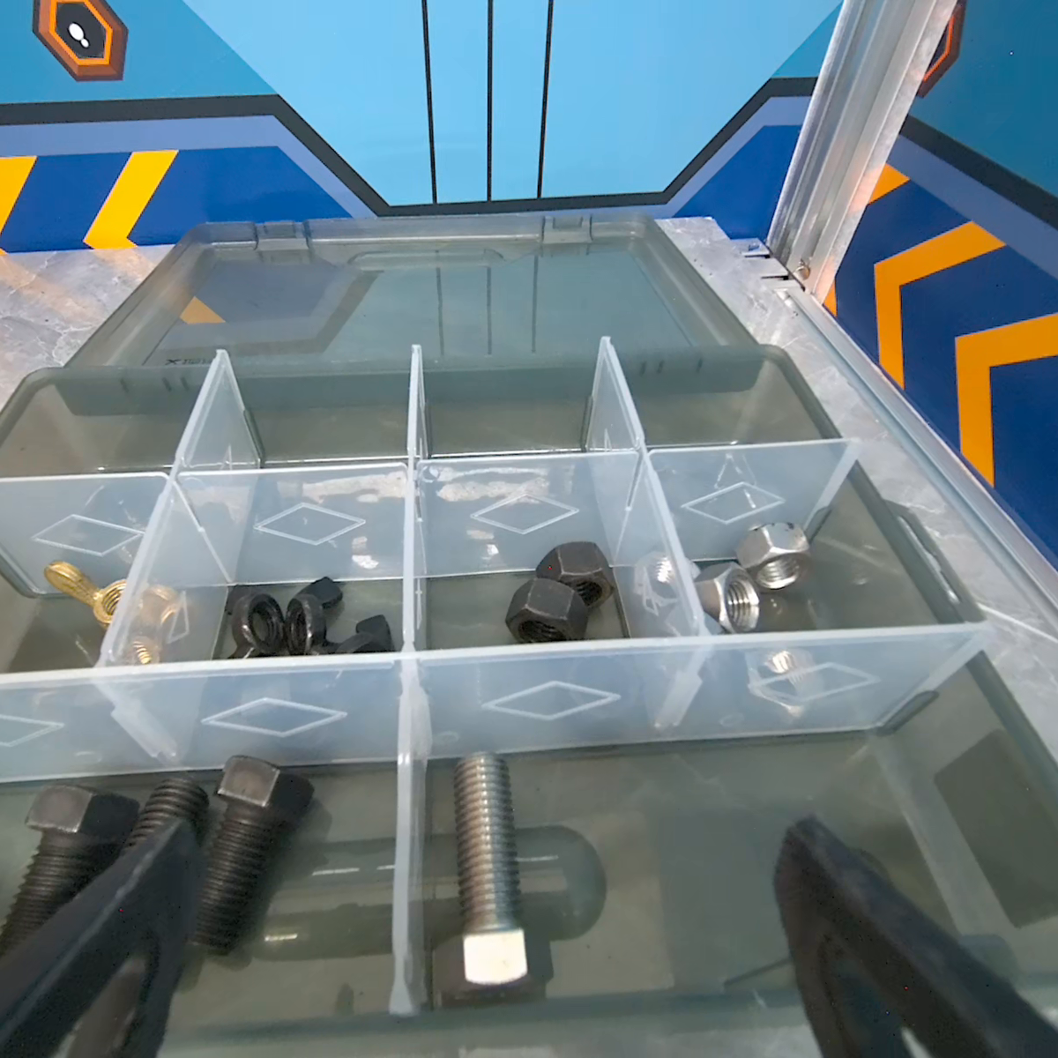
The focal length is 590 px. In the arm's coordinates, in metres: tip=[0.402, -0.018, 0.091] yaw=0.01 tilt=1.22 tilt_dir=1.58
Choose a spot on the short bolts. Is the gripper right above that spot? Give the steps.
Short bolts: at (247, 852)
Where the gripper would land: (491, 932)
Error right in the picture ~ -0.063 m
Error up in the picture ~ 0.018 m
Picture right, in the arm's axes = (cos(yaw), sin(yaw)) = (cos(0.01), sin(0.01)) = (1.000, 0.010)
Picture up, in the arm's axes = (-sin(yaw), cos(yaw)) = (-0.010, 1.000)
Move = error right * picture right + error up * picture up = -0.063 * (1.000, 0.010) + 0.018 * (-0.010, 1.000) = (-0.063, 0.017) m
New position = tip + move = (0.402, -0.018) + (-0.063, 0.017) = (0.339, -0.001) m
Distance to move = sqrt((-0.063)**2 + 0.017**2) = 0.065 m
Lined up (within 0.02 m)? 0.065 >= 0.02, so no
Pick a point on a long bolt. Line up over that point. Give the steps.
Long bolt: at (482, 841)
Where the gripper would land: (491, 932)
Error right in the picture ~ -0.003 m
Error up in the picture ~ 0.020 m
Picture right, in the arm's axes = (cos(yaw), sin(yaw)) = (cos(0.01), sin(0.01)) = (1.000, 0.010)
Picture up, in the arm's axes = (-sin(yaw), cos(yaw)) = (-0.010, 1.000)
Move = error right * picture right + error up * picture up = -0.003 * (1.000, 0.010) + 0.020 * (-0.010, 1.000) = (-0.003, 0.020) m
New position = tip + move = (0.402, -0.018) + (-0.003, 0.020) = (0.399, 0.002) m
Distance to move = sqrt((-0.003)**2 + 0.020**2) = 0.02022 m
Lined up to begin with (within 0.02 m)? 0.02022 >= 0.02, so no
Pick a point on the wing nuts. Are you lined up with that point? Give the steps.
Wing nuts: at (86, 587)
Where the gripper would land: (491, 932)
Error right in the picture ~ -0.140 m
Error up in the picture ~ 0.094 m
Picture right, in the arm's axes = (cos(yaw), sin(yaw)) = (cos(0.01), sin(0.01)) = (1.000, 0.010)
Picture up, in the arm's axes = (-sin(yaw), cos(yaw)) = (-0.010, 1.000)
Move = error right * picture right + error up * picture up = -0.140 * (1.000, 0.010) + 0.094 * (-0.010, 1.000) = (-0.141, 0.093) m
New position = tip + move = (0.402, -0.018) + (-0.141, 0.093) = (0.261, 0.075) m
Distance to move = sqrt((-0.141)**2 + 0.093**2) = 0.169 m
Lined up (within 0.02 m)? 0.169 >= 0.02, so no
